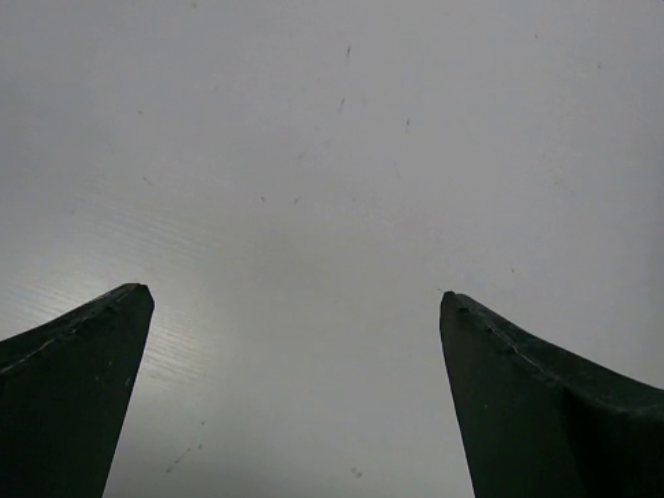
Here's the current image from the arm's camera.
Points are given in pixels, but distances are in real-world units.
How far off is the point at (315, 84) from the point at (160, 248)? -> 198 mm
In the actual world, the point at (108, 402) is how far from the point at (652, 344)? -> 529 mm
camera to the point at (108, 402) distance pls -> 121 mm
Does the point at (315, 84) or the point at (160, 248) sit farther from the camera? -> the point at (315, 84)
Does the camera see the point at (652, 344) from a shorter distance than the point at (403, 416)? -> no
please estimate depth for the point at (358, 419) -> 405 mm
What's the distance to the point at (149, 474) from the camera position? -> 350 mm
